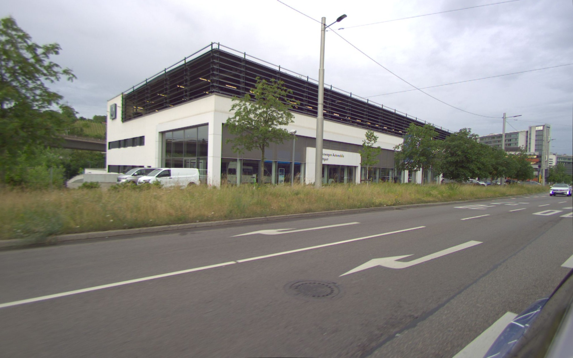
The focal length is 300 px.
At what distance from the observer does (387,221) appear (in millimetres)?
10277

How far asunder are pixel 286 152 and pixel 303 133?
3275mm

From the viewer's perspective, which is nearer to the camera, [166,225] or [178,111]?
[166,225]

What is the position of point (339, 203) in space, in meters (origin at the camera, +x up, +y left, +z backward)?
(-1.18, -2.55, -13.33)

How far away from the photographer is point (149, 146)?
37821 millimetres

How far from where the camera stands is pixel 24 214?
23.1ft

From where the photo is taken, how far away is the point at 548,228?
928 cm

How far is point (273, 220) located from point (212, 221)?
212 centimetres

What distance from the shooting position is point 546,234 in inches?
326

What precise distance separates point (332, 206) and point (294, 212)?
8.10 feet

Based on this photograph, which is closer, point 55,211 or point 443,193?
point 55,211

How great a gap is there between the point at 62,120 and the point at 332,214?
9.84 m

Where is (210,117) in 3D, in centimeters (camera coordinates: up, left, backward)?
(495, 644, -2641)

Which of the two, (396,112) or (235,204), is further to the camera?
(396,112)

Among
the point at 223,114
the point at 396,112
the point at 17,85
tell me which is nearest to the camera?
the point at 17,85

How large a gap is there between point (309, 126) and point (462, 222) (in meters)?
26.4

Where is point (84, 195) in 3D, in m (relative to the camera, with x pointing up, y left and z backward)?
(-0.63, 6.33, -9.46)

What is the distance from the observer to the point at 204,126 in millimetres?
32245

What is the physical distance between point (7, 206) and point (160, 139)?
95.9 feet

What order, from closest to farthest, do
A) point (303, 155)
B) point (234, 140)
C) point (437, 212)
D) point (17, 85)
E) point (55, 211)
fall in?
1. point (55, 211)
2. point (17, 85)
3. point (437, 212)
4. point (234, 140)
5. point (303, 155)

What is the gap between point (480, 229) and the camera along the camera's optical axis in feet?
29.4

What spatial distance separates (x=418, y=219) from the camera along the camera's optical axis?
438 inches

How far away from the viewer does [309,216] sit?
11.2 m
